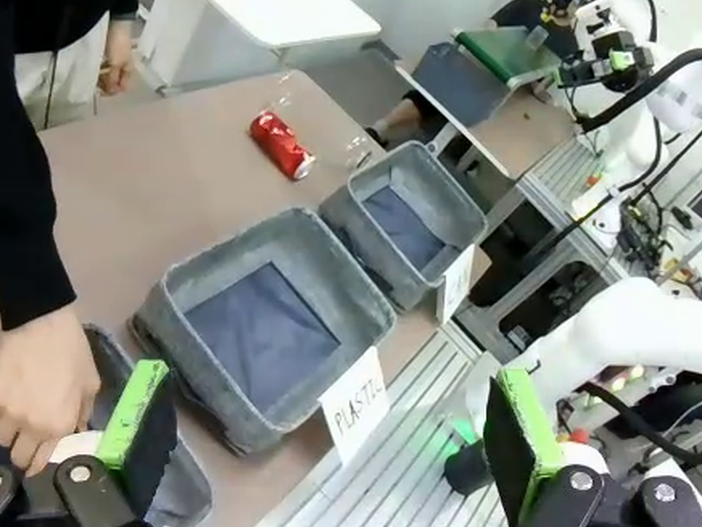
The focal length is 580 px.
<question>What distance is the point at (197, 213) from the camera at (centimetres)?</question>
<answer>83.0 cm</answer>
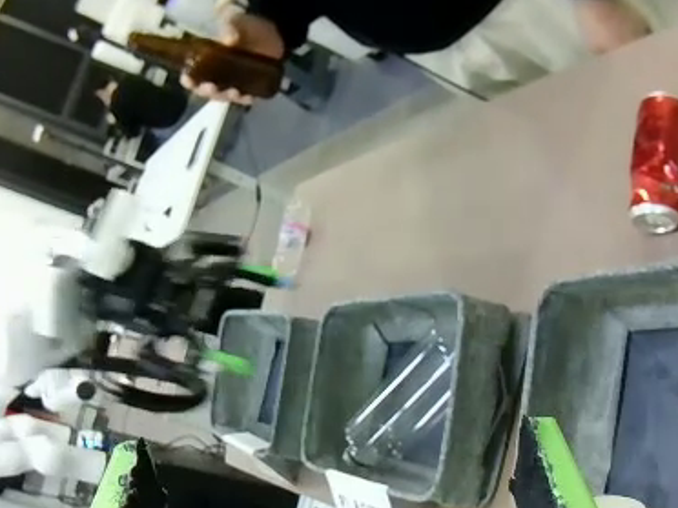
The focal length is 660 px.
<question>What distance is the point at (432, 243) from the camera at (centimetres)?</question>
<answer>91.4 cm</answer>
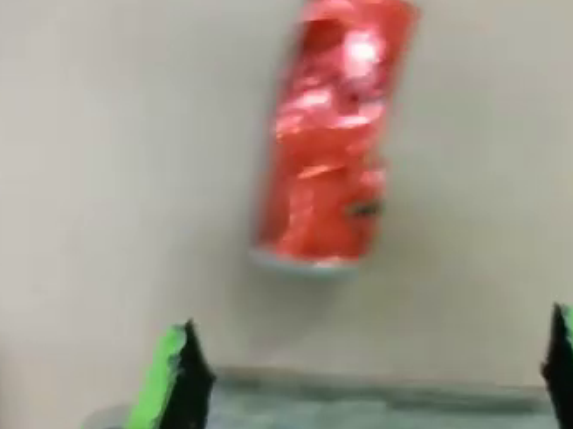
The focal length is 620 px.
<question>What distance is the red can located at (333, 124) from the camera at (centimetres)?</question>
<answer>26.6 cm</answer>
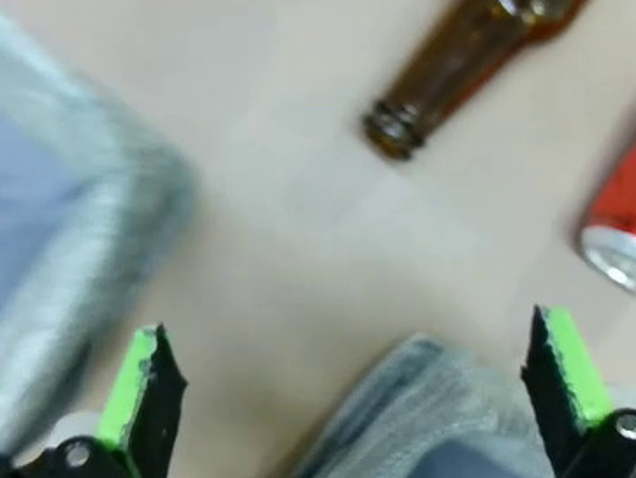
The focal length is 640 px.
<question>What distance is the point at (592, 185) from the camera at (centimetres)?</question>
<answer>27.9 cm</answer>
